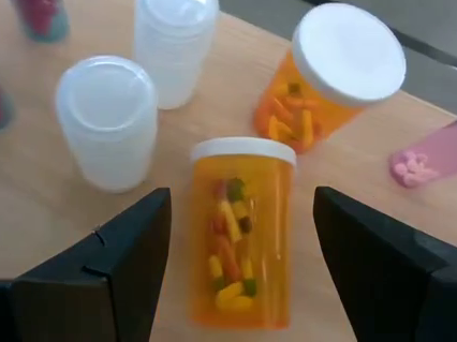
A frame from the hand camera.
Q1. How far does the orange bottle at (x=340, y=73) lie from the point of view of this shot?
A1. Roughly 12.5cm.

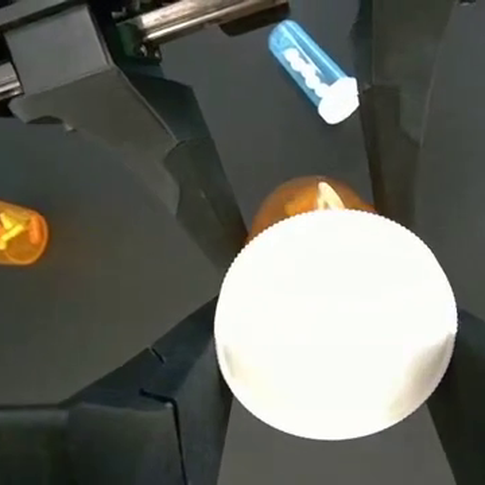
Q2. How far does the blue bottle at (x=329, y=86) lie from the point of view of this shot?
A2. Roughly 23.3cm.

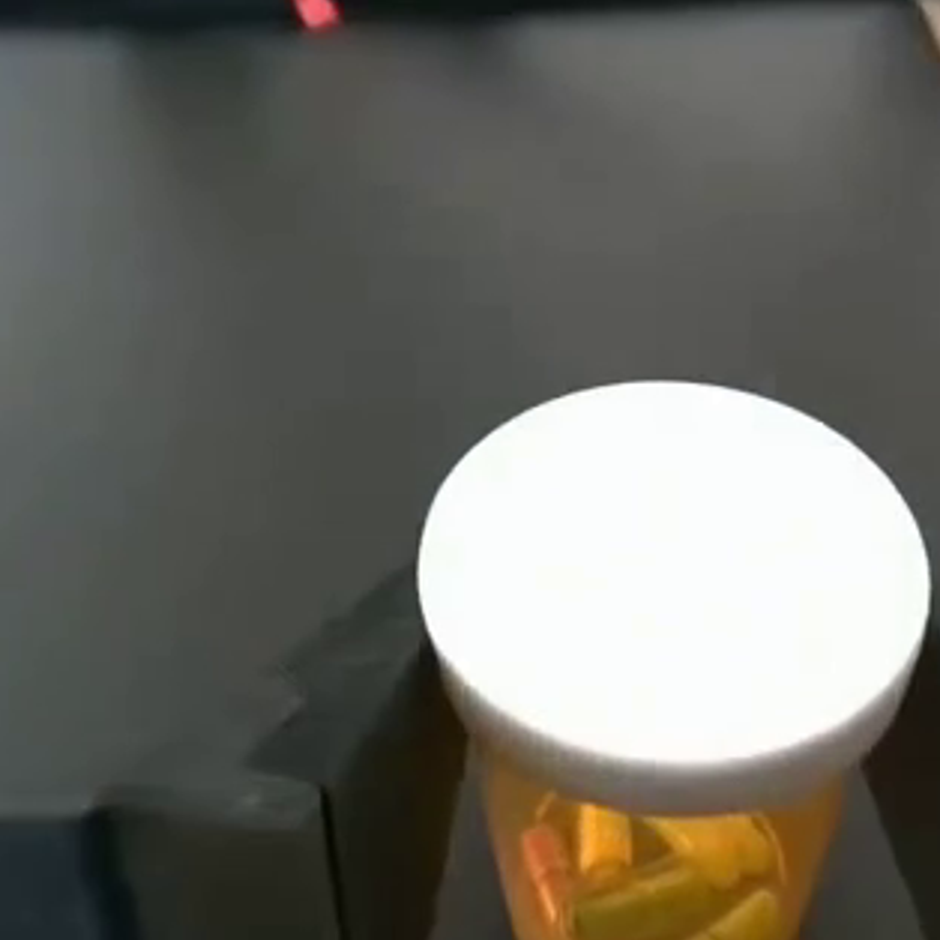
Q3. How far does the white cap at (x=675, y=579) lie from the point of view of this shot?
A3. Roughly 8.3cm.

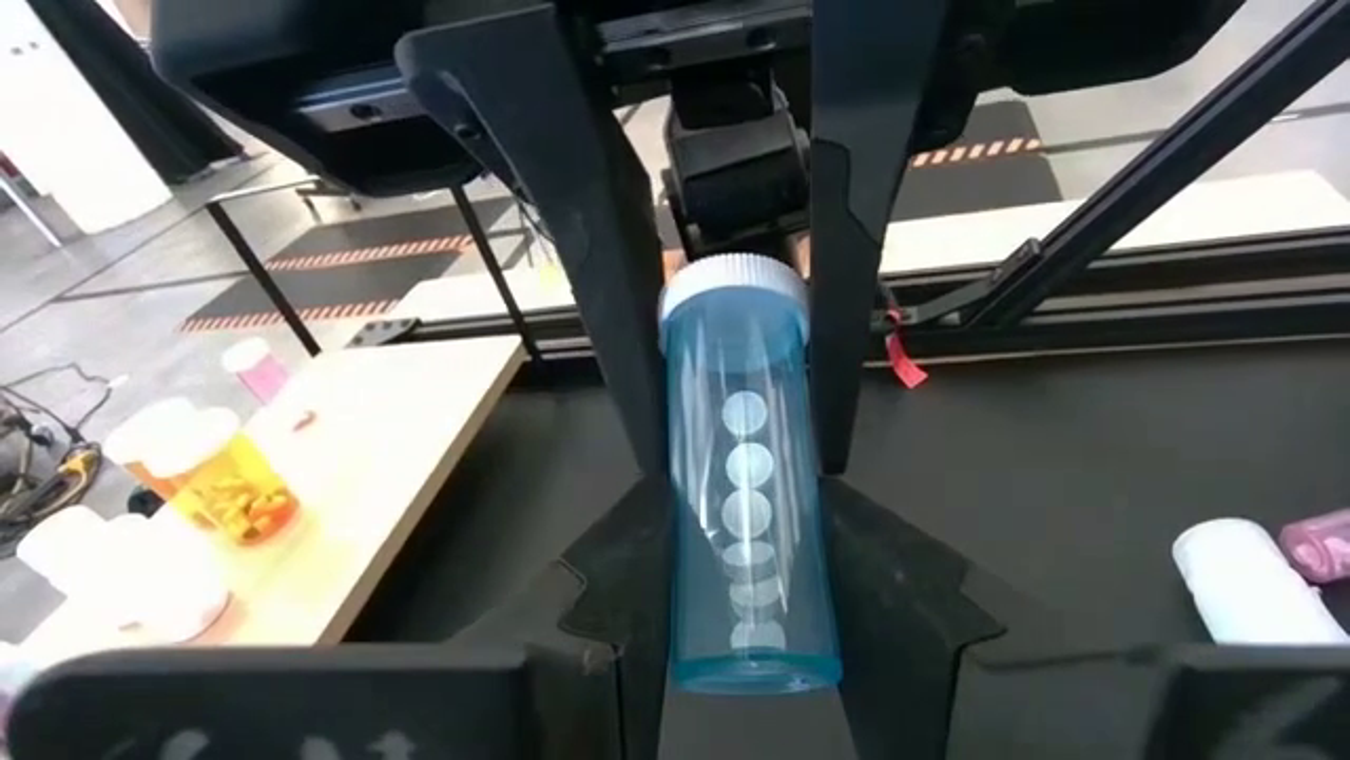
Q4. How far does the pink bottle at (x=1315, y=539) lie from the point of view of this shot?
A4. Roughly 25.4cm.

